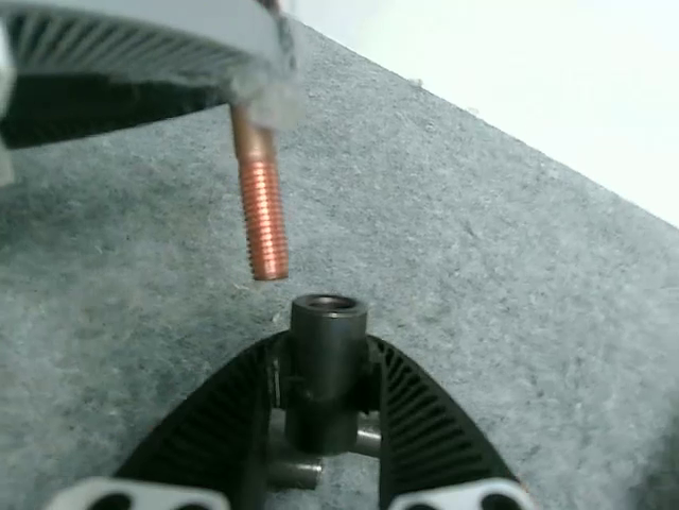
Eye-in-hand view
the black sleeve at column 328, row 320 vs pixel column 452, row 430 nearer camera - Pixel column 452, row 430.
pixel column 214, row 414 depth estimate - 3.6 inches.
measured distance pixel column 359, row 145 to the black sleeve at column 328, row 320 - 10.9 inches.
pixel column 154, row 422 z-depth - 7.4 inches.
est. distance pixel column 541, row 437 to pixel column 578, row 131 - 11.3 inches.
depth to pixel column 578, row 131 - 16.3 inches.
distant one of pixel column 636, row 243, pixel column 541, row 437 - Pixel column 636, row 243.
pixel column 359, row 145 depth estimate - 14.6 inches.
